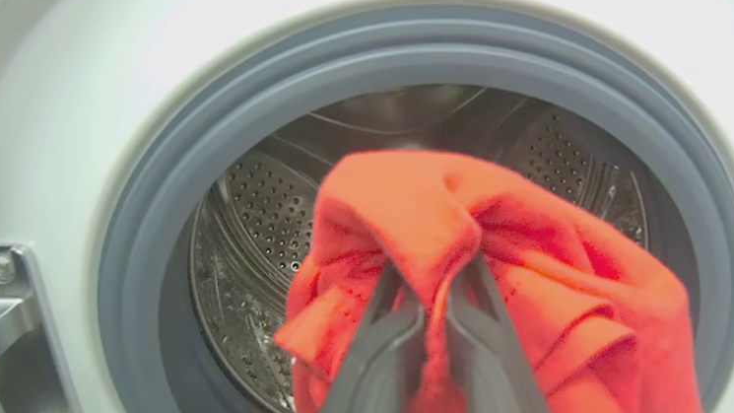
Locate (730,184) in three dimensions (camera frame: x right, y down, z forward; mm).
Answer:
(175, -11, 209)

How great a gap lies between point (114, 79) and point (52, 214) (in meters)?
0.072

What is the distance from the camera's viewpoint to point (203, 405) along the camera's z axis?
0.309 metres

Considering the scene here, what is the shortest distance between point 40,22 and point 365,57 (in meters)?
0.125

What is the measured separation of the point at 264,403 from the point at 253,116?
0.252 meters

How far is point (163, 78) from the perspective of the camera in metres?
0.215

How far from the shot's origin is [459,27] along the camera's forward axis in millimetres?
195

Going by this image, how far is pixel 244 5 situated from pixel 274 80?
0.098 ft

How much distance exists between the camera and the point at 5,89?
21.7 cm

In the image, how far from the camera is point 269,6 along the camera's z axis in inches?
7.90

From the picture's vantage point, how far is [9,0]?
195mm

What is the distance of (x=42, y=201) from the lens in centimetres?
23.8

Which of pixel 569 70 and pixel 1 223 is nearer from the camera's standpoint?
pixel 569 70

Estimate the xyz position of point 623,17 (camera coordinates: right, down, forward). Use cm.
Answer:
(10.5, -7.9, 18.8)

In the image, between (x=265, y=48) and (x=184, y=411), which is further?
(x=184, y=411)

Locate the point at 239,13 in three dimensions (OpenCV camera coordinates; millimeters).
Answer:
(-49, -76, 203)

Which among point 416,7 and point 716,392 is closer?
point 416,7

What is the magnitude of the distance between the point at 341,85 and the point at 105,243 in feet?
0.439

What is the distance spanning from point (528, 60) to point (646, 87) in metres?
0.055

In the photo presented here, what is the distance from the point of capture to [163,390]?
0.889ft

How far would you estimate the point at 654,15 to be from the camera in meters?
0.187
